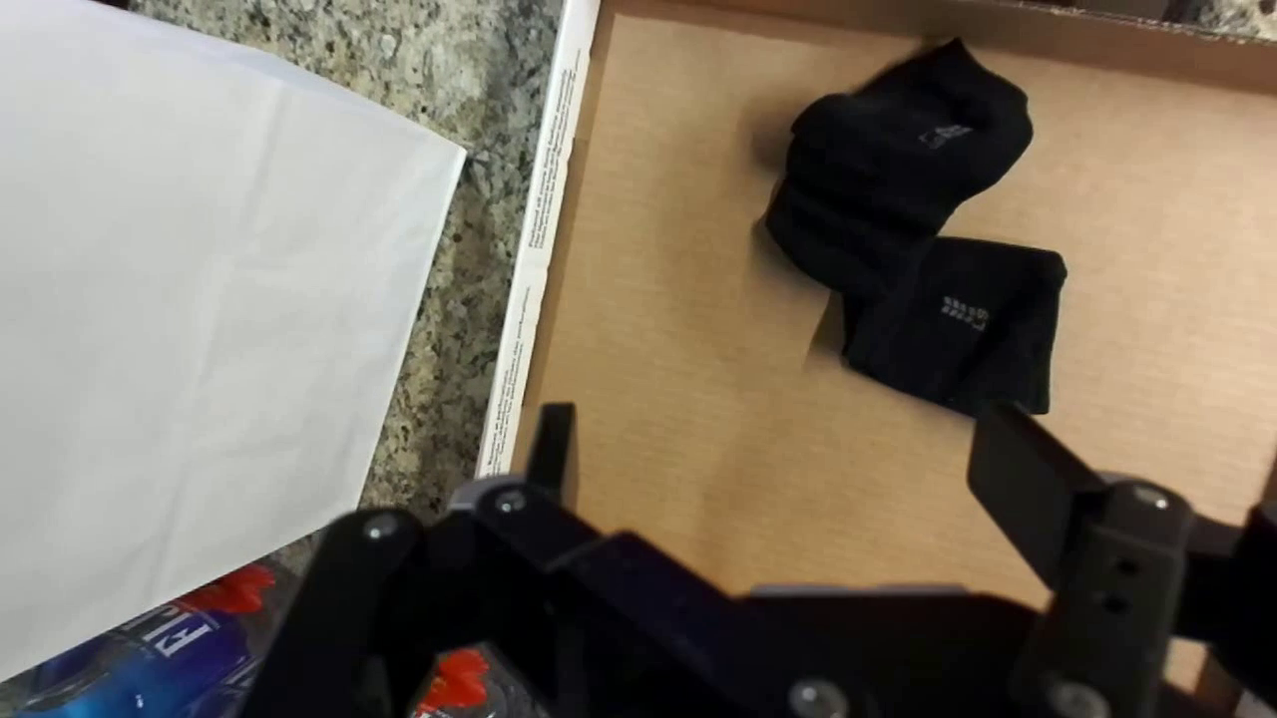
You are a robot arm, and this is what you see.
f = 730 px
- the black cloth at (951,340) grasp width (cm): 9.9
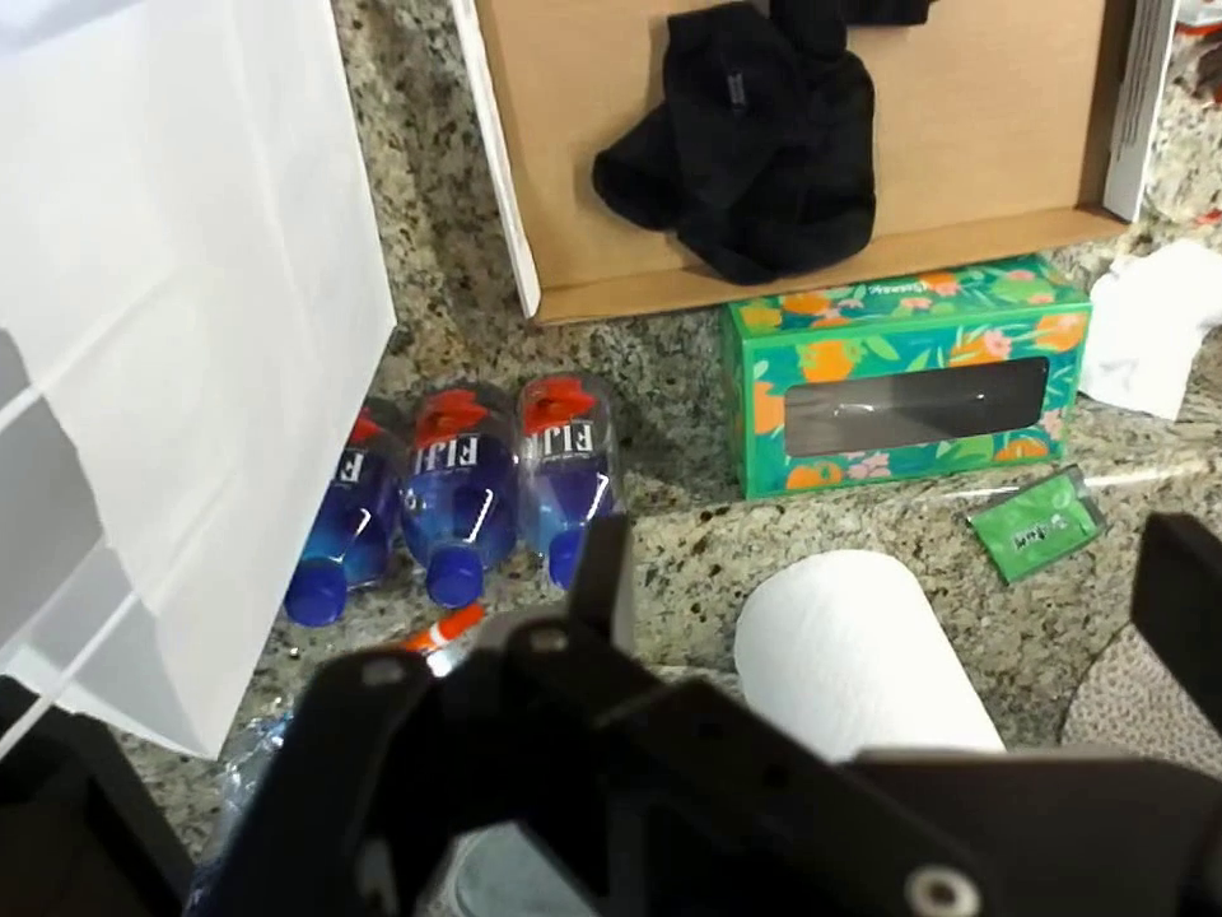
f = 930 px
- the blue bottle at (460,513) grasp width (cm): 6.6
